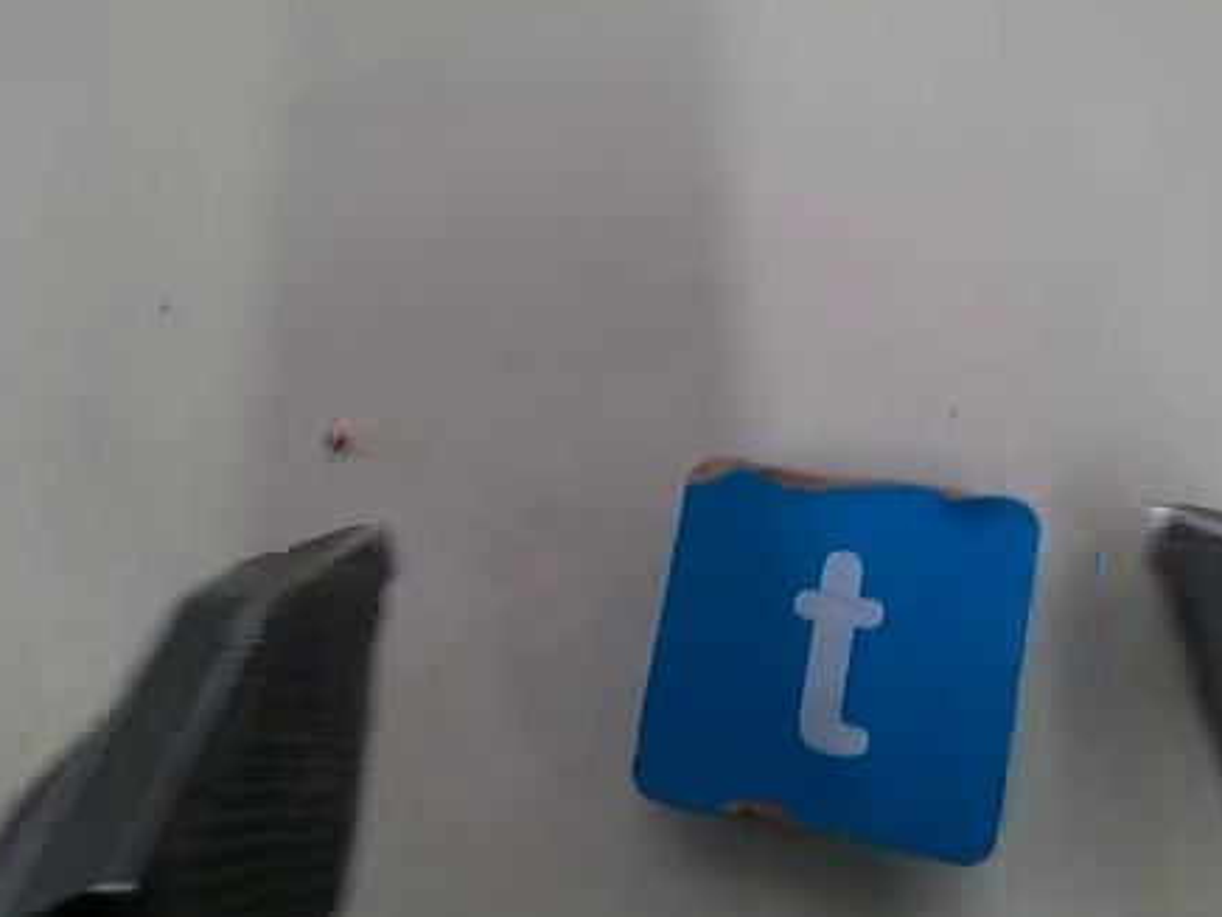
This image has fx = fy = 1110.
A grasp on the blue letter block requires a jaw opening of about 3.0 centimetres.
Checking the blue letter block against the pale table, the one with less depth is the blue letter block.
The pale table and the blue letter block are 6.9 centimetres apart.
